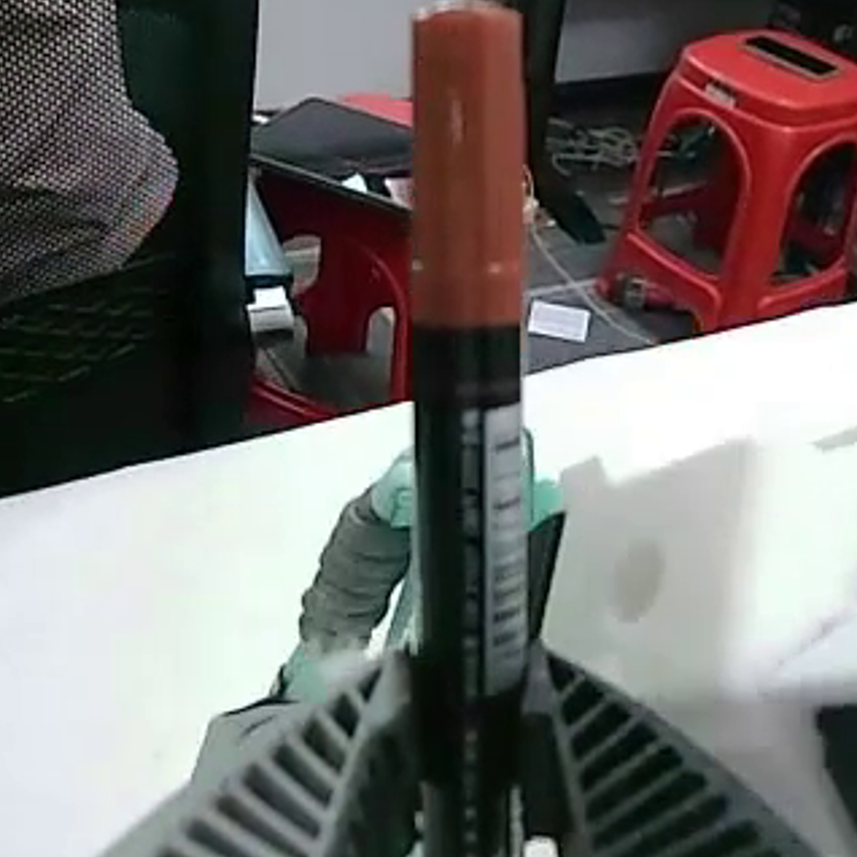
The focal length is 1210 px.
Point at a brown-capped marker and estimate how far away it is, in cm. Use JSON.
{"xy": [464, 338], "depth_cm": 11.5}
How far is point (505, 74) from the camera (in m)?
0.11
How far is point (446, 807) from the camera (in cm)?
12.9
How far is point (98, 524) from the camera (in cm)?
48.9
